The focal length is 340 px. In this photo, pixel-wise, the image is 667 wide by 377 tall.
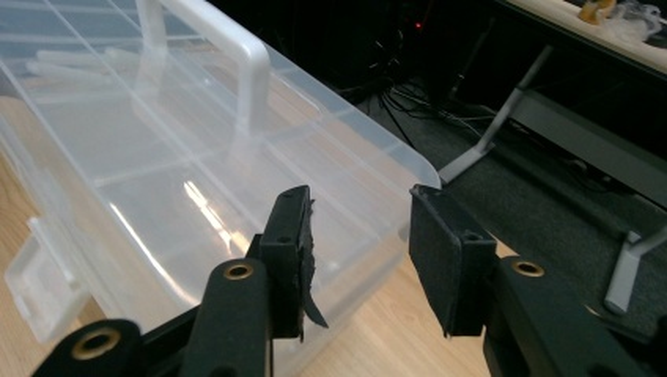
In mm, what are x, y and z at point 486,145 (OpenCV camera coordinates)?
(734, -205, 1626)

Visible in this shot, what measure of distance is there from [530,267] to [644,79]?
100.0 centimetres

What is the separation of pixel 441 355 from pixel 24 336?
35.4 centimetres

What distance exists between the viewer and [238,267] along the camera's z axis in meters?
0.070

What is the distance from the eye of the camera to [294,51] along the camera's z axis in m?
1.496

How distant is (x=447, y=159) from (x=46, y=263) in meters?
1.566

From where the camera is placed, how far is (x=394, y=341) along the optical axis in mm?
326

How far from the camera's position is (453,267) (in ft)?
0.246

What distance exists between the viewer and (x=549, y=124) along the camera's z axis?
142.5cm

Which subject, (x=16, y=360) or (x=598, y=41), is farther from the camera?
(x=598, y=41)

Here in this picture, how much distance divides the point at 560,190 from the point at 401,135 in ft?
2.621

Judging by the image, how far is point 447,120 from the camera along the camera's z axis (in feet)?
6.043

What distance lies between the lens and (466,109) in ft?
6.367

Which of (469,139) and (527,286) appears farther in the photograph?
(469,139)

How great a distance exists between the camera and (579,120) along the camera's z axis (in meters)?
1.356

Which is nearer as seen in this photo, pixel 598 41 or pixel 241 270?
pixel 241 270

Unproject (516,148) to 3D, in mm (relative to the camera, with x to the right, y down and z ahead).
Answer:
(967, -210, 1792)
